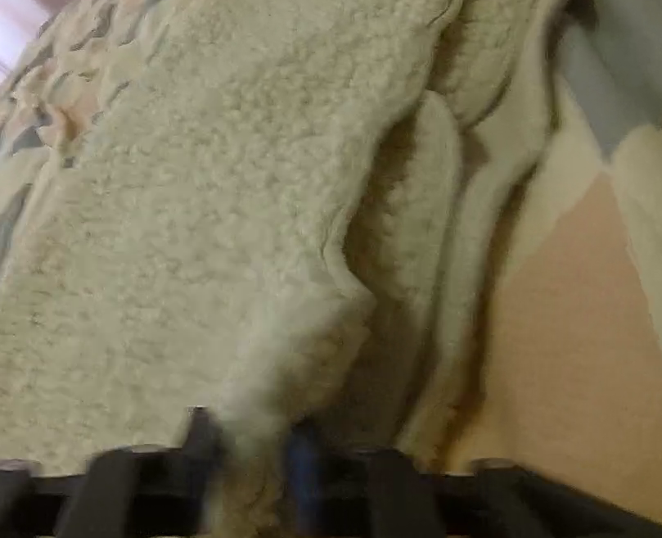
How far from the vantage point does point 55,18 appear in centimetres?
126.2

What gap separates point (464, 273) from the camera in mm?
162

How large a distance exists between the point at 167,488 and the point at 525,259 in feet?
0.37

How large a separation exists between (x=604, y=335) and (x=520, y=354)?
0.02m

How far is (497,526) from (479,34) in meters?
0.17

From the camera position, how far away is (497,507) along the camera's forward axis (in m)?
0.08

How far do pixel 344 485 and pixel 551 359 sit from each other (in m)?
0.07

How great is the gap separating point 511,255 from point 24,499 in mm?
135

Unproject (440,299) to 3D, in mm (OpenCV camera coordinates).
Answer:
(29, 8, 160)

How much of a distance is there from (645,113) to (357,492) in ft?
0.46

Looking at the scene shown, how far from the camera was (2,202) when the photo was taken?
63.7cm

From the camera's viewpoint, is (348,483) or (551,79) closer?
(348,483)

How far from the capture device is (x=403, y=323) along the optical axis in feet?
0.51

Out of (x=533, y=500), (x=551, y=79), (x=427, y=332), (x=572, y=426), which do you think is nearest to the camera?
(x=533, y=500)

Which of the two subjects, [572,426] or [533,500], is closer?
[533,500]

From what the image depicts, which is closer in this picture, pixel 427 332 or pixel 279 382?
pixel 279 382

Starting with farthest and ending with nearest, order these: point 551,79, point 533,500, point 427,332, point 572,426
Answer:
1. point 551,79
2. point 427,332
3. point 572,426
4. point 533,500

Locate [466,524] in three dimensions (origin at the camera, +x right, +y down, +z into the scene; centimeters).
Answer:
(2.2, 3.9, 8.8)

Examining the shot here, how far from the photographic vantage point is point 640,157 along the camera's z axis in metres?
0.15

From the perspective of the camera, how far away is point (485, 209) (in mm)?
170

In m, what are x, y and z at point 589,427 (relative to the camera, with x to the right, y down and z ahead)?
(0.059, 0.035, 0.126)

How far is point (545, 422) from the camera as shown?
0.443ft

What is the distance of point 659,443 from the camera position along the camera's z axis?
11.3 cm
